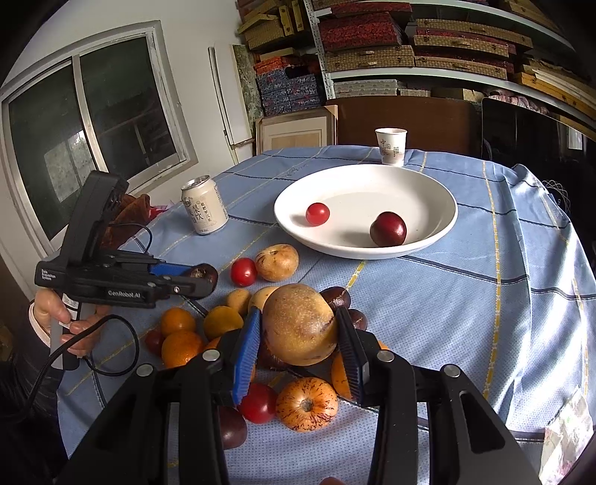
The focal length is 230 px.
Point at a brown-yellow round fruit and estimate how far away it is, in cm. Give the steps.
Location: (276, 263)
Edges: (257, 269), (298, 256)
Span in pixels = √((298 − 257)² + (269 − 256)²) = 43 px
Real span ≈ 4.5 cm
Depth = focal length × real span ÷ span in pixels = 230 × 4.5 ÷ 43 = 24.1 cm
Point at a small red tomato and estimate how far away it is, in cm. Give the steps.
Location: (243, 271)
Edges: (230, 272), (257, 272)
Span in pixels = 257 − 230 = 27 px
Real span ≈ 2.9 cm
Depth = focal length × real span ÷ span in pixels = 230 × 2.9 ÷ 27 = 24.7 cm
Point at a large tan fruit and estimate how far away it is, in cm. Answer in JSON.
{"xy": [298, 320], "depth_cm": 10.4}
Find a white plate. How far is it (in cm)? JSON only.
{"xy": [357, 192], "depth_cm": 37.6}
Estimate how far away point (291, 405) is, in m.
0.120
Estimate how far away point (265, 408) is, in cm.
12.5
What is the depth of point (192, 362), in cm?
6.8
